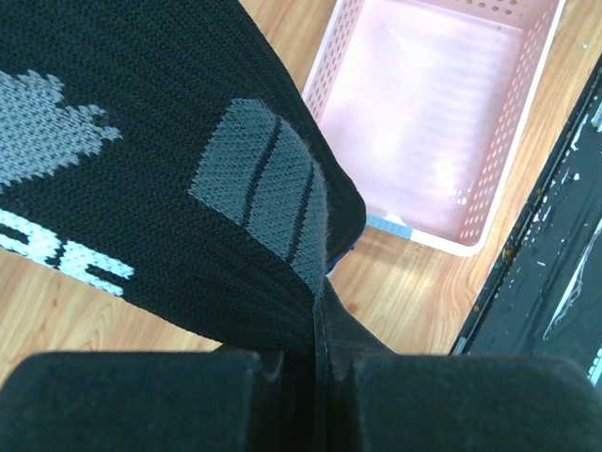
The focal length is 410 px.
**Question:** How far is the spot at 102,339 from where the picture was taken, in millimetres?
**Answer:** 492 millimetres

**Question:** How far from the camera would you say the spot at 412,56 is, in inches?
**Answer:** 18.7 inches

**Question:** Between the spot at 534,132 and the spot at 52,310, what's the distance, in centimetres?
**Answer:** 61.1 centimetres

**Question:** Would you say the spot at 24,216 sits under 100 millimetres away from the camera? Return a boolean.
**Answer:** true

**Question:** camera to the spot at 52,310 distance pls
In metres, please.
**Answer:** 0.503 metres

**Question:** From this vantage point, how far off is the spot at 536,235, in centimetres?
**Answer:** 43.8 centimetres

